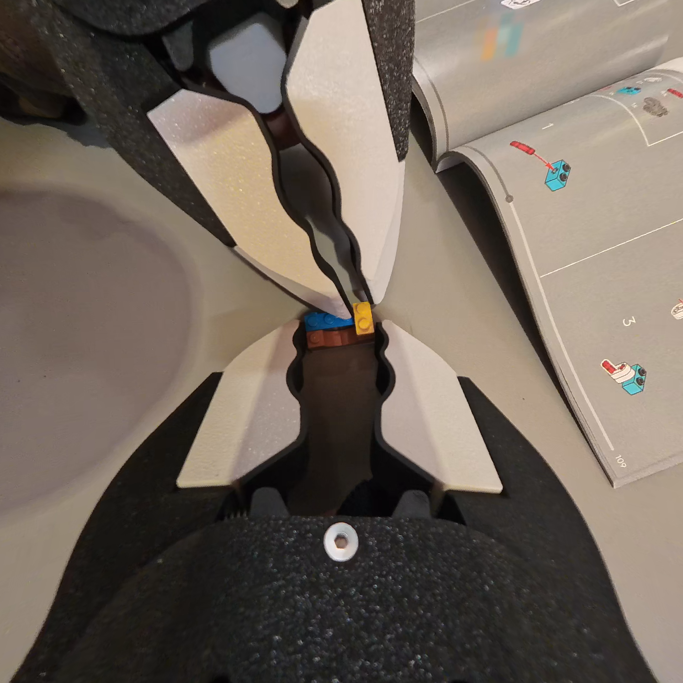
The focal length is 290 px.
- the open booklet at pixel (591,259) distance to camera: 129 mm
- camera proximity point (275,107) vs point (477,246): Point (275,107)
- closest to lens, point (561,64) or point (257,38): Point (257,38)
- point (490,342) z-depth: 143 mm
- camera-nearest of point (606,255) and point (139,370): Point (606,255)
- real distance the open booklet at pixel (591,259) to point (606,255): 7 mm
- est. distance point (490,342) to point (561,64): 147 mm
